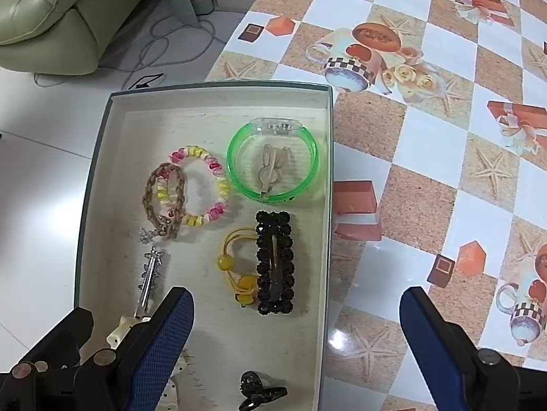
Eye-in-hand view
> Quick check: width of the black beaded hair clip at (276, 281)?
about 2.7 centimetres
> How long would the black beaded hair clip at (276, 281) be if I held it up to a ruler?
about 8.0 centimetres
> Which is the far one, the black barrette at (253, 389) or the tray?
the tray
